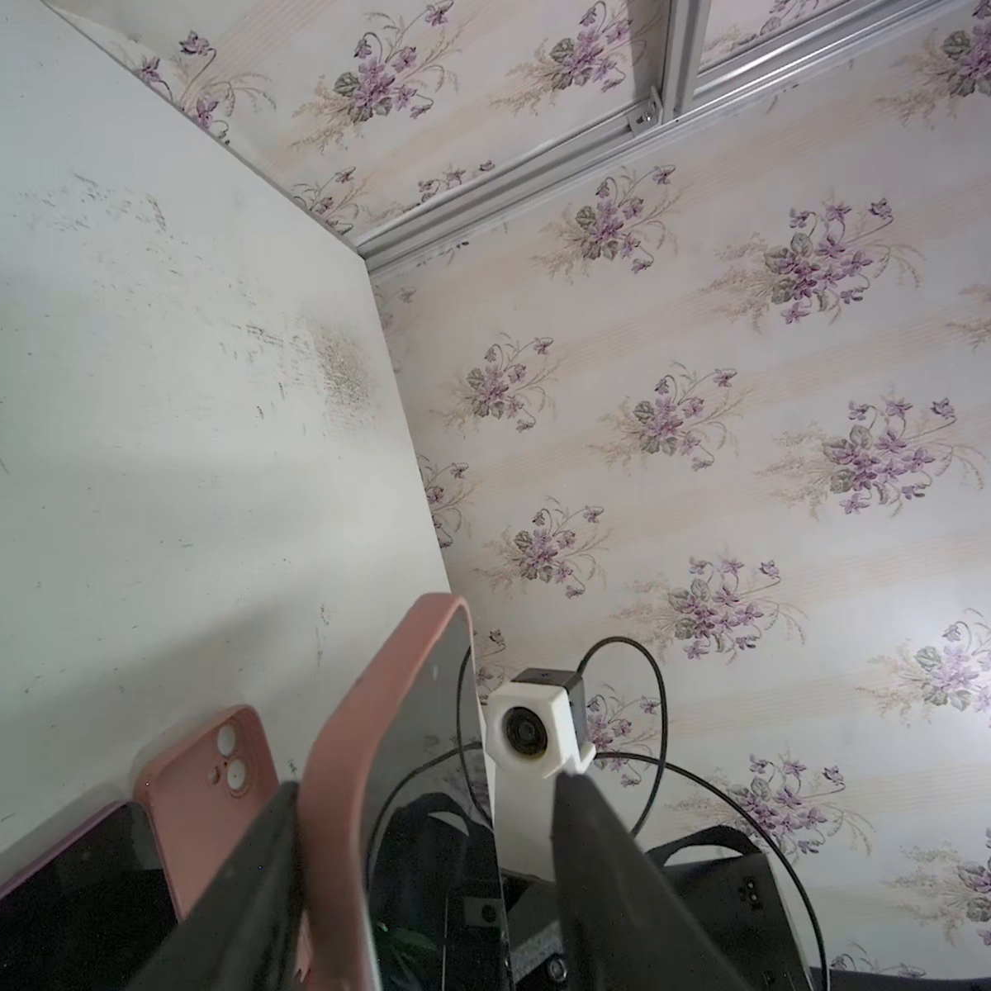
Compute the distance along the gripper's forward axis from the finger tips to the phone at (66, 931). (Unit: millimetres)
46
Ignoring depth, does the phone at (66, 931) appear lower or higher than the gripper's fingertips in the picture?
lower
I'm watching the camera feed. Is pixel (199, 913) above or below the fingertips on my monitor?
below
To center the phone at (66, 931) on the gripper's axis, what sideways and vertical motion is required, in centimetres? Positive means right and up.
-13.0, -12.9
